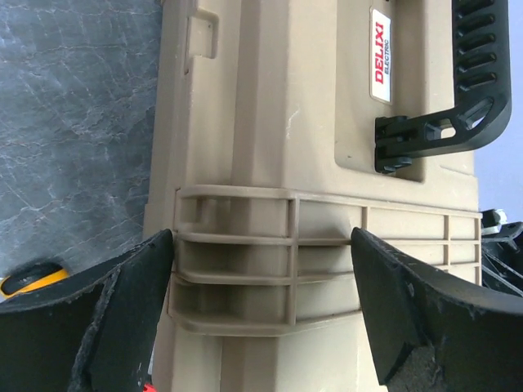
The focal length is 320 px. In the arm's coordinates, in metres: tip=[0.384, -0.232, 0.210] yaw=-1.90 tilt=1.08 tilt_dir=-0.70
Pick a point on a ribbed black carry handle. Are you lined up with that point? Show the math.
Ribbed black carry handle: pixel (480, 20)
Going straight down, the gripper lands at: (262, 239)
Error right in the picture ≈ 0.106 m
Error up in the picture ≈ 0.117 m
Picture right, in the arm's axes = (cos(yaw), sin(yaw)) = (cos(-1.90), sin(-1.90)) = (-0.323, -0.946)
Picture up, in the arm's axes = (-sin(yaw), cos(yaw)) = (0.946, -0.323)
Move = error right × picture right + error up × picture up = 0.106 × (-0.323, -0.946) + 0.117 × (0.946, -0.323) = (0.076, -0.138) m
Target = tip + move = (0.384, -0.232) + (0.076, -0.138) = (0.460, -0.370) m
Distance to move = √(0.076² + (-0.138)²) = 0.158 m
Lined up (within 0.02 m)? 0.158 ≥ 0.02, so no
